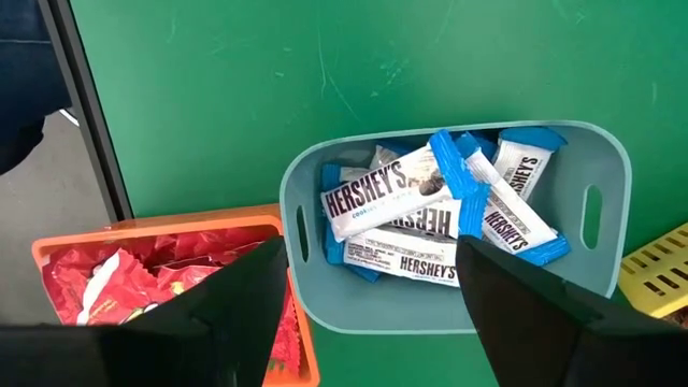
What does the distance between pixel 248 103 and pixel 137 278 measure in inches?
4.88

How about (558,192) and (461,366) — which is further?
(461,366)

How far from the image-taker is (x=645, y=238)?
0.212 m

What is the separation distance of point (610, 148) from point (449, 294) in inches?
4.25

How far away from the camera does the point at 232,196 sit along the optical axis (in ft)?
0.774

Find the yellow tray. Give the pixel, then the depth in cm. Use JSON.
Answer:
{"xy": [657, 269], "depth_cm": 19.2}

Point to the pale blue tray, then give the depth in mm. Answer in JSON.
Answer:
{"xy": [313, 278], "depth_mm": 199}

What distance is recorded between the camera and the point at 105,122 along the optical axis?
23.2 cm

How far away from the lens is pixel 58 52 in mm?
220

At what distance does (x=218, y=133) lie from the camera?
22.4 centimetres

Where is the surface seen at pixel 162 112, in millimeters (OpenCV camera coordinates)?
(-115, -52, 224)

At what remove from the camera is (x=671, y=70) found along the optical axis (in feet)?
0.604

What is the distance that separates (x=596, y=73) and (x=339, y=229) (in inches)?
6.49

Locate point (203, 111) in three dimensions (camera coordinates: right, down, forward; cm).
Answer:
(-8.8, -5.2, 22.0)

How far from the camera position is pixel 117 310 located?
0.206m

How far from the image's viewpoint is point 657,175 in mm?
201

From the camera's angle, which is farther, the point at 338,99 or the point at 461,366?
the point at 461,366

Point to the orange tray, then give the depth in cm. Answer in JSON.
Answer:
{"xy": [161, 225], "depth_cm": 18.7}

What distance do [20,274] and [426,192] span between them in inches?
60.58

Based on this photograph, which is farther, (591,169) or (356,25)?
(356,25)
